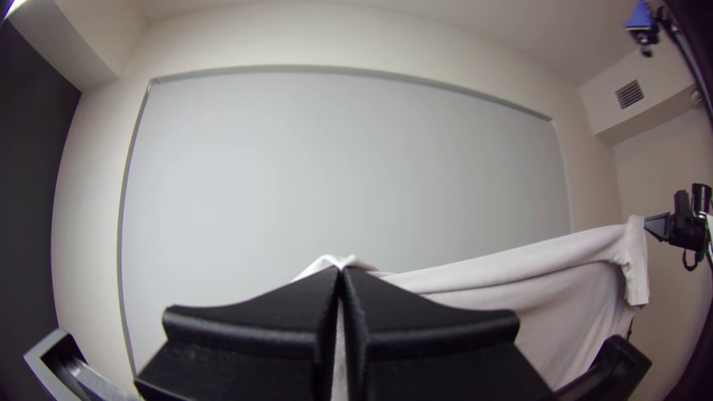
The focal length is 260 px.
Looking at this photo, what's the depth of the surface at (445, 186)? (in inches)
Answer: 28.7
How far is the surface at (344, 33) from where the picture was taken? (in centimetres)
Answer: 83.7
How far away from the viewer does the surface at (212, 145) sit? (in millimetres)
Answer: 710
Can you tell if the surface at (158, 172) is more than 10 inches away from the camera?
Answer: Yes
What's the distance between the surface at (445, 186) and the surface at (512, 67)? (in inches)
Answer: 31.1
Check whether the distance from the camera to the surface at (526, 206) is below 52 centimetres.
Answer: No
